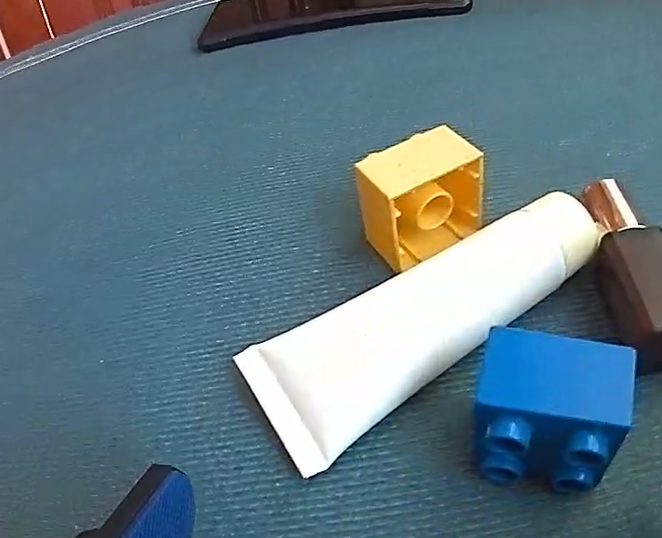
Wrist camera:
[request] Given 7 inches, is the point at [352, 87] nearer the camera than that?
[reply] No.
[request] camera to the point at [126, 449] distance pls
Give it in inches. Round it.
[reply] Maybe 6 inches.
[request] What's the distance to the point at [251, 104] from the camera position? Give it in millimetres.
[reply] 263 millimetres, roughly.
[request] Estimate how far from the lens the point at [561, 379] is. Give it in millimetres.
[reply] 102 millimetres from the camera.
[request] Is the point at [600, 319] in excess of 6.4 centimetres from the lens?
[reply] Yes.
